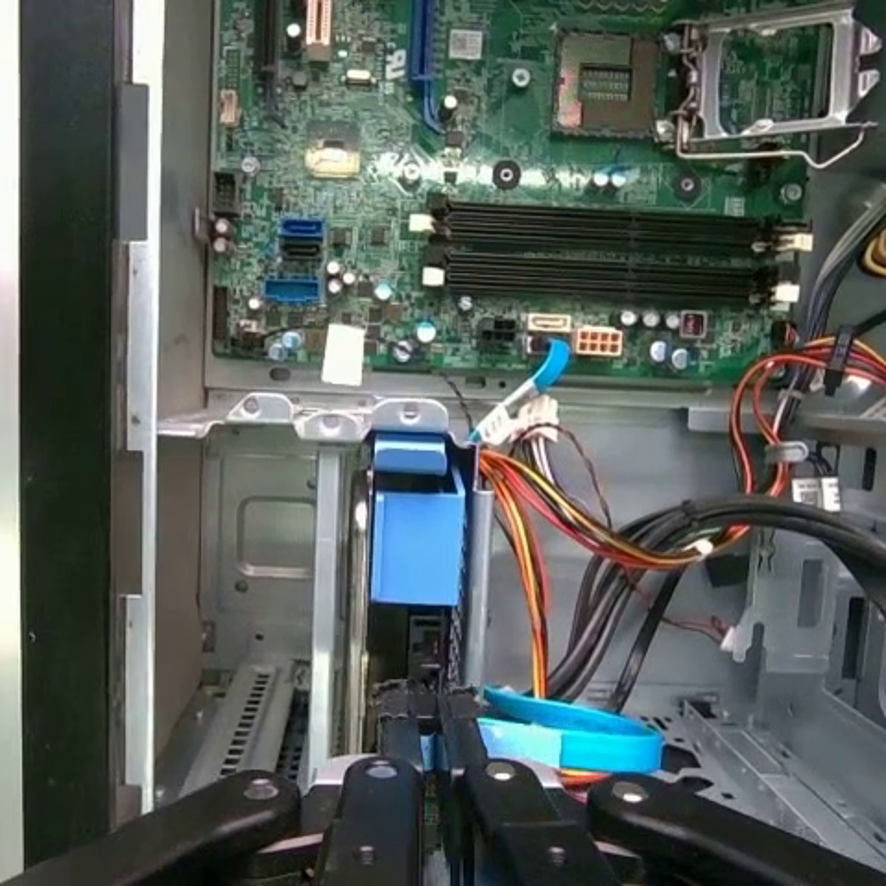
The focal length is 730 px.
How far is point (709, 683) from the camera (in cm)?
34.7
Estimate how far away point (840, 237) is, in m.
0.321
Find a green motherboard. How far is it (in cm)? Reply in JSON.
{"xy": [447, 176], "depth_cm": 30.9}
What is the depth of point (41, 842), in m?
0.164
